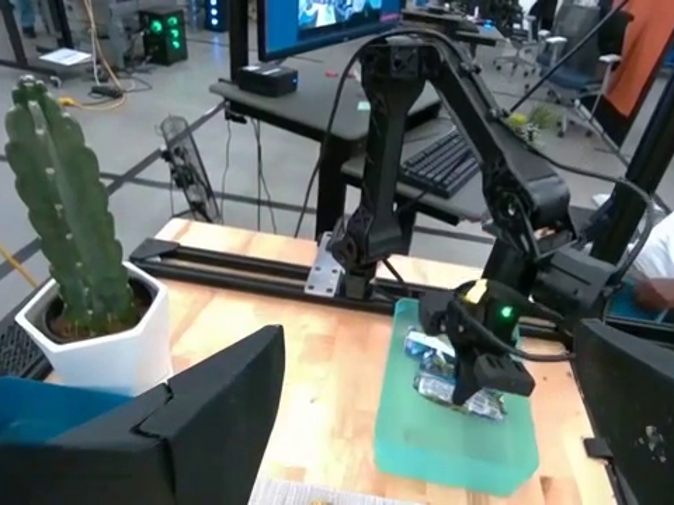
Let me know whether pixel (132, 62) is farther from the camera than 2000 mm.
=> yes
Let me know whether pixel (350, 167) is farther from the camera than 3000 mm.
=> no
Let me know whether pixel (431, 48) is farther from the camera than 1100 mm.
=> no
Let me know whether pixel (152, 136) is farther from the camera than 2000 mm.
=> yes
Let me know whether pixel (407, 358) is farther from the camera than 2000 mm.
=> no
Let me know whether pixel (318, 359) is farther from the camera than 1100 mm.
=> no
